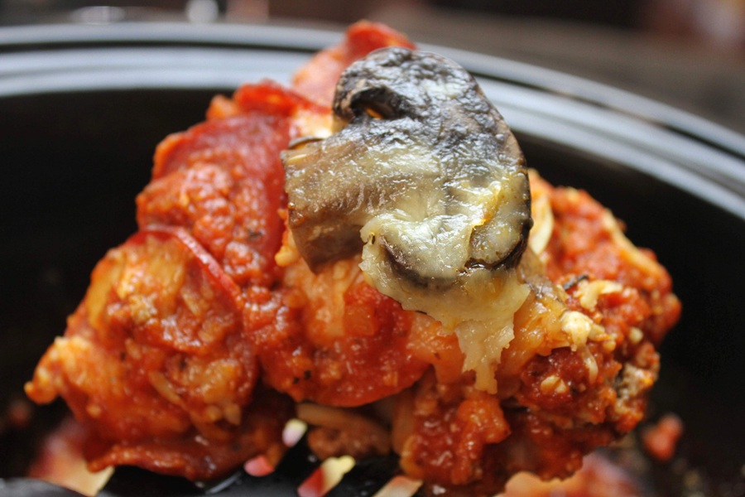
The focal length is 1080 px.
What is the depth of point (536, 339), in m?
0.15
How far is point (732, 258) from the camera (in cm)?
20.1
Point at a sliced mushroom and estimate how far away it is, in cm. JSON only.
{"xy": [420, 197], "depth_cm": 14.4}
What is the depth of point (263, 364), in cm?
16.1
